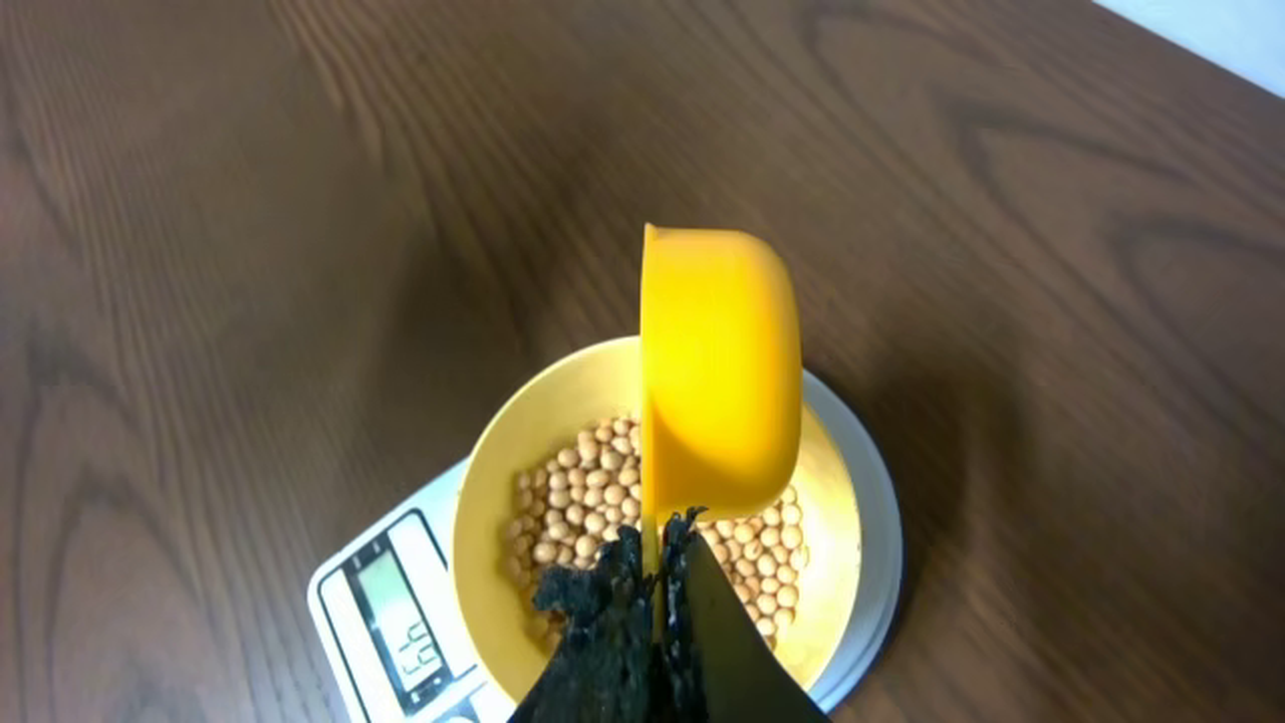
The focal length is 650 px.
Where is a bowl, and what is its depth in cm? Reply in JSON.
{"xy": [587, 390], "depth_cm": 22.4}
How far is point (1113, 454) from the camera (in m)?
0.25
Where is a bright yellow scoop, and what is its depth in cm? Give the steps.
Pixel: (719, 314)
Edges: (720, 231), (720, 517)
Size in the image = 517 - 231 = 286 px
Real size ≈ 5.6 cm
Distance from the camera = focal length × real size / size in the image = 650 × 5.6 / 286 = 12.7 cm
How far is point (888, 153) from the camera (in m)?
0.33
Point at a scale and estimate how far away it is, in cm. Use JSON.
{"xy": [382, 589], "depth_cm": 26.1}
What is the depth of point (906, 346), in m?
0.28
